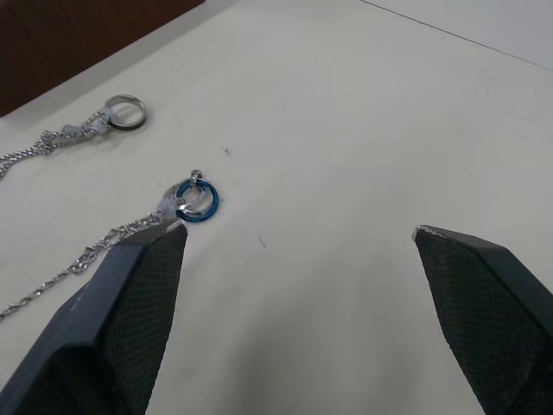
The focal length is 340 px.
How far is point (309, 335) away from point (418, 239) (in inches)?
2.09

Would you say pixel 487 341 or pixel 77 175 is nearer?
pixel 487 341

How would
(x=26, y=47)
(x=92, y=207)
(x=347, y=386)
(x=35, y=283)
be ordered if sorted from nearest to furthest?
(x=347, y=386) → (x=35, y=283) → (x=92, y=207) → (x=26, y=47)

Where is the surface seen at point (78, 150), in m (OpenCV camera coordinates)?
(-0.106, -0.031, 0.179)

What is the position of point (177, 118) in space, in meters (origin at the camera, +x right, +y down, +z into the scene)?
(-0.056, -0.051, 0.191)

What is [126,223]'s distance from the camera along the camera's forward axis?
0.505ft

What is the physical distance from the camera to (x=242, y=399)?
11.0 cm

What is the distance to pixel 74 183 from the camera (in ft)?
0.546

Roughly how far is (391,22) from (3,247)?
269 millimetres

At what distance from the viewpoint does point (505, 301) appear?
0.064 m

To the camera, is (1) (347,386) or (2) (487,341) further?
(1) (347,386)

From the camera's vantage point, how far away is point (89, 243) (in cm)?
14.8

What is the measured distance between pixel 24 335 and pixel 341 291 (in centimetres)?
12.2

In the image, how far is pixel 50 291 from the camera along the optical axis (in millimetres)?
136

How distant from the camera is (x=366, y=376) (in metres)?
0.107

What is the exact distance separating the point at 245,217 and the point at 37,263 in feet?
0.299

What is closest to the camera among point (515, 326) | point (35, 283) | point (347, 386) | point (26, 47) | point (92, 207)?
point (515, 326)

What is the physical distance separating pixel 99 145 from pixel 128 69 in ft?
0.221

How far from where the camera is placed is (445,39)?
22.5cm

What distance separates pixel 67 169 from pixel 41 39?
8.3 cm

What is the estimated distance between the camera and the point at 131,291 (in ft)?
0.209

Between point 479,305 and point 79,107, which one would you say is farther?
point 79,107

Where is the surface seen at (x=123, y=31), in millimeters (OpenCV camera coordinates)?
(-103, -118, 224)
